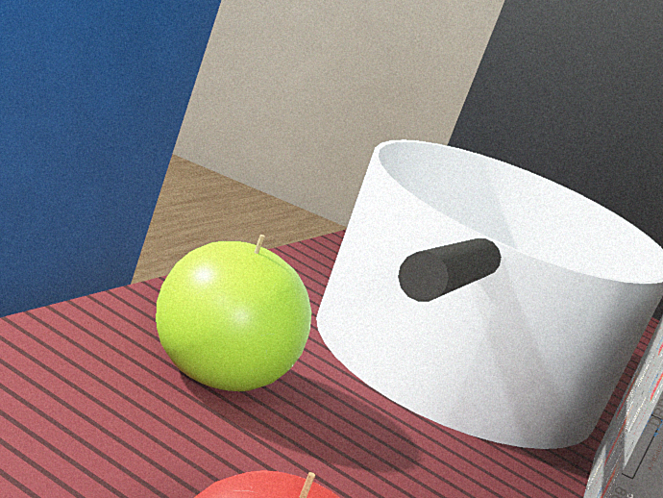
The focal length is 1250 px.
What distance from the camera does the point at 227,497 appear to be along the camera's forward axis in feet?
1.457

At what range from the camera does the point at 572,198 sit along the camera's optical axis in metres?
0.867

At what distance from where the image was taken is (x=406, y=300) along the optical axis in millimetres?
721

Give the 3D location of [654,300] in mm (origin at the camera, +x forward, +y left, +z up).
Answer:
(742, -192, -31)

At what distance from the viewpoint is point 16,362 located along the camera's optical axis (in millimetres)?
625

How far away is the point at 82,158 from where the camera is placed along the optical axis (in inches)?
46.41

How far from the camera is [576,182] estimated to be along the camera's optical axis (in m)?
1.081

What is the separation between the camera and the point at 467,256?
58.9cm

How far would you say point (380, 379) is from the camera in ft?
2.421

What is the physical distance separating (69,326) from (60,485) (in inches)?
6.03

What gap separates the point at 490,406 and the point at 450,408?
23mm

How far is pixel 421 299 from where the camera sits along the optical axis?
1.748 feet

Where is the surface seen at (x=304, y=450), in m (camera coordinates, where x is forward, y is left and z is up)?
(0.644, 0.014, -0.104)

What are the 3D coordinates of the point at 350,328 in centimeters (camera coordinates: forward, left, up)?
(75.5, -1.1, -4.8)

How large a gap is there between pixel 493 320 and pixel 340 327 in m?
0.105
